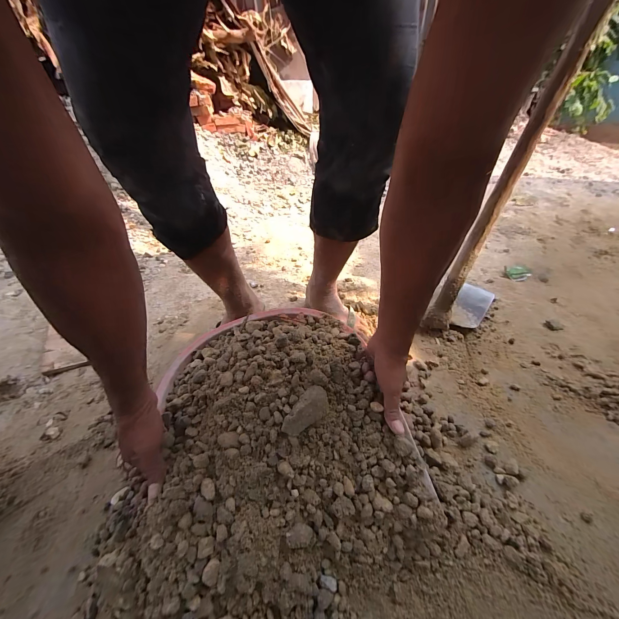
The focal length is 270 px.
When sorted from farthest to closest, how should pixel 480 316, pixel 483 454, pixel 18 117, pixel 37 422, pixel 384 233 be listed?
1. pixel 480 316
2. pixel 37 422
3. pixel 483 454
4. pixel 384 233
5. pixel 18 117

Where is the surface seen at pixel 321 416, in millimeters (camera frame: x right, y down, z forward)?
(18, 160, 409)

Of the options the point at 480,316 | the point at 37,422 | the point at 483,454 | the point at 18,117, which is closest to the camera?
the point at 18,117

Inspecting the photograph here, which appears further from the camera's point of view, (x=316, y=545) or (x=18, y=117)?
(x=316, y=545)

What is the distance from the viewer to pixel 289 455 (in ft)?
1.292

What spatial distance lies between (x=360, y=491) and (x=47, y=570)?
47.0 cm

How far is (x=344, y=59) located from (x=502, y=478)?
2.135 feet

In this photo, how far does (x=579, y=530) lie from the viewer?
15.01 inches

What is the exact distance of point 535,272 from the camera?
0.939 metres

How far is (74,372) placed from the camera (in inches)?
24.45

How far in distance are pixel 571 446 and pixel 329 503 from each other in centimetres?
43.0

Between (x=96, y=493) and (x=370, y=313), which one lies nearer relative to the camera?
(x=96, y=493)

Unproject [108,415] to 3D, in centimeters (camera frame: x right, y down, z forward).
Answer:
(-40.5, 21.3, 54.8)

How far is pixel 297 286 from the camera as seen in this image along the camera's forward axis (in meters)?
0.855

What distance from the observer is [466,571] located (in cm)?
35.7

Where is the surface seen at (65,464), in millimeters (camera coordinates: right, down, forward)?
(-443, 280, 493)

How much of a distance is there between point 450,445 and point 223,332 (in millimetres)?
478

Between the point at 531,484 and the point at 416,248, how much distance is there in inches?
16.43

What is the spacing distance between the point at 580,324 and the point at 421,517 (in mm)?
715

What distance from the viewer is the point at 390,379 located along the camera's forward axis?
401mm

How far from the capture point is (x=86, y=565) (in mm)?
397

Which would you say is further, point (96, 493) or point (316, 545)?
point (96, 493)

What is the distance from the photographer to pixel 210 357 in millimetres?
514
